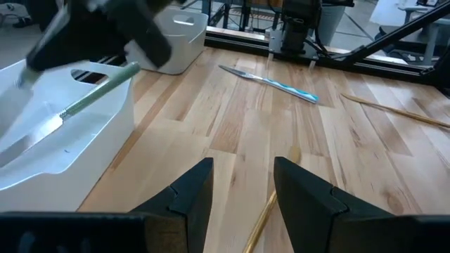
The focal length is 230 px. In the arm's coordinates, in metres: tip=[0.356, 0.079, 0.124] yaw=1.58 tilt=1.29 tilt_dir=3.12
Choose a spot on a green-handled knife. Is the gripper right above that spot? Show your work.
Green-handled knife: at (49, 126)
Spot straight below the gripper: below the picture
Gap right in the picture ≈ -0.201 m
Gap up in the picture ≈ 0.128 m
Picture right, in the arm's axes = (cos(yaw), sin(yaw)) = (cos(1.58), sin(1.58)) = (-0.009, 1.000)
Picture up, in the arm's axes = (-sin(yaw), cos(yaw)) = (-1.000, -0.009)
Move = gap right * picture right + gap up * picture up = -0.201 * (-0.009, 1.000) + 0.128 * (-1.000, -0.009) = (-0.126, -0.202) m
New position = tip + move = (0.356, 0.079) + (-0.126, -0.202) = (0.230, -0.123) m
Distance to move = sqrt((-0.126)^2 + (-0.202)^2) = 0.238 m
Lined up (within 0.02 m)? 0.238 >= 0.02, so no
